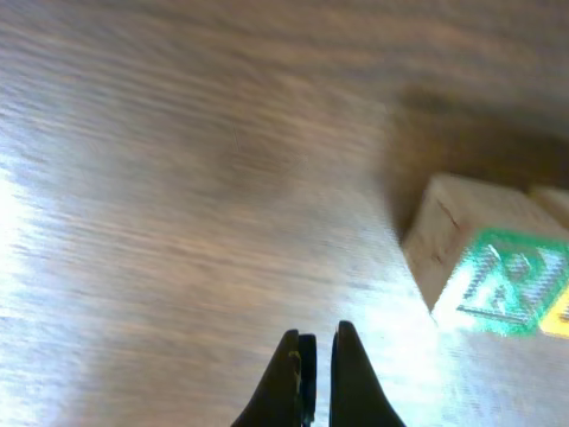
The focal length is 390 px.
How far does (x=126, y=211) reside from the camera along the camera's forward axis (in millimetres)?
118

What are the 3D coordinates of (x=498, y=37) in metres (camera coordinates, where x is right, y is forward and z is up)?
(0.054, 0.094, 0.045)

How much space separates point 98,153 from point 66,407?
0.114 metres

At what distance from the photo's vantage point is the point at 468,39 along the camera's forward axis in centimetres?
9.4

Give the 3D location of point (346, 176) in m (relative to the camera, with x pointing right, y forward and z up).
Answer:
(0.018, 0.112, 0.011)

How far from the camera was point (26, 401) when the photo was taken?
0.519 feet

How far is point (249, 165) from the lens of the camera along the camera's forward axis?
111 mm

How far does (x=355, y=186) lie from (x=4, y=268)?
114 millimetres

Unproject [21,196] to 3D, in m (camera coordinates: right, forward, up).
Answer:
(-0.076, 0.116, 0.005)

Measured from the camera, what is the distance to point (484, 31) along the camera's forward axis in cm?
9.3

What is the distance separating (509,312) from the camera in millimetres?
96

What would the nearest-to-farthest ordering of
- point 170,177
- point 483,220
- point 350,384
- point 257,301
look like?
point 350,384, point 483,220, point 170,177, point 257,301

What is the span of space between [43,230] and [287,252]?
75 mm

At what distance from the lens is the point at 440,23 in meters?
0.093

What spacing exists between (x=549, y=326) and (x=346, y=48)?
91mm

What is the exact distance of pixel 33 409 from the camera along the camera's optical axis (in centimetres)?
16.1

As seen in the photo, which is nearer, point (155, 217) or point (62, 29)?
point (62, 29)

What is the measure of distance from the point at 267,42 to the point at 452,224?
0.065 m

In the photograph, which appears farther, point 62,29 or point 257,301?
point 257,301

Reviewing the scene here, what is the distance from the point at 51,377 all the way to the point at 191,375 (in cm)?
5.3

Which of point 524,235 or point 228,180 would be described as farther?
point 228,180

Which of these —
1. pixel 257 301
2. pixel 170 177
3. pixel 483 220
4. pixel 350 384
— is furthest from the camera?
pixel 257 301

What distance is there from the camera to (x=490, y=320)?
0.097m
